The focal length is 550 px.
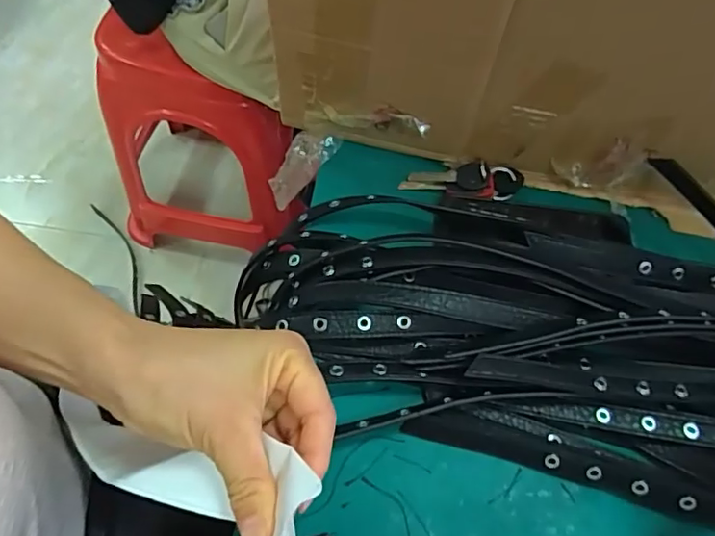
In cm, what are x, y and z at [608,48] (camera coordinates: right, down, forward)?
(16.8, -14.7, 35.0)

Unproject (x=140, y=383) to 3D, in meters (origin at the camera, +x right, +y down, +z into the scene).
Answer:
(-0.096, 0.051, 0.252)

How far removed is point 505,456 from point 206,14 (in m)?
0.64

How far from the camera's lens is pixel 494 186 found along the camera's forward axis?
0.47m

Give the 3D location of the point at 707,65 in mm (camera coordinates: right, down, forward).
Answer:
(239, -138, 354)

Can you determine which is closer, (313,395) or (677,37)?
(313,395)

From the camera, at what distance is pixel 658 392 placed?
0.37 m

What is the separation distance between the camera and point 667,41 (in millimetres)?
340

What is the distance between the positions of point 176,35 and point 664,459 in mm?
750

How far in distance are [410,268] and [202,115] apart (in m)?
0.64

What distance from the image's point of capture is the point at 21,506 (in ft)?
0.80

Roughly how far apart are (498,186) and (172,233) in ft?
2.66

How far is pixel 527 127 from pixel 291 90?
198 millimetres

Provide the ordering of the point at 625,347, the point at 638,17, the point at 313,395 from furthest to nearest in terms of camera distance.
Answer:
the point at 625,347
the point at 638,17
the point at 313,395

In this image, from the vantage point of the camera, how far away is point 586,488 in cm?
35.8

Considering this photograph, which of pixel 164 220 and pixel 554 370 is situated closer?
pixel 554 370

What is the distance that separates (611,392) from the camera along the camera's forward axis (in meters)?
0.36

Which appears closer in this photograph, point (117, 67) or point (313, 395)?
point (313, 395)

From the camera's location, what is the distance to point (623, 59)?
357mm

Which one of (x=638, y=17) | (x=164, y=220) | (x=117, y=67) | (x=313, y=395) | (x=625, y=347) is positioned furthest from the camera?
(x=164, y=220)

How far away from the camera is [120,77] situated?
2.890 feet

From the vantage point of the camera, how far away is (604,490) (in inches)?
14.01

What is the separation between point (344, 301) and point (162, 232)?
2.728ft
